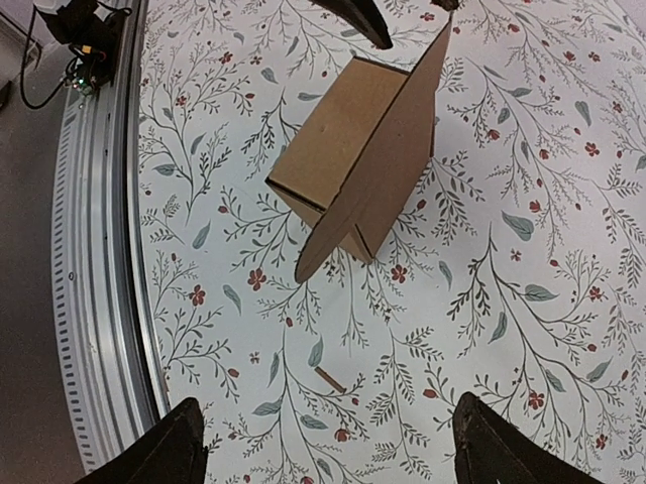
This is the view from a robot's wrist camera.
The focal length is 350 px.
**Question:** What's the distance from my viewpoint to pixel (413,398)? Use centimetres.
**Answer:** 25.1 centimetres

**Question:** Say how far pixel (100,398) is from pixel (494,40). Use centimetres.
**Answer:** 59.9 centimetres

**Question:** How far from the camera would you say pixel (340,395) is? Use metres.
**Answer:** 0.262 metres

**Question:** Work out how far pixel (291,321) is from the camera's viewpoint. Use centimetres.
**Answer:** 28.5 centimetres

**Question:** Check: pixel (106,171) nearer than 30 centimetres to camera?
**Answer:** no

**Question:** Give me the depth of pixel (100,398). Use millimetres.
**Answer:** 303 millimetres

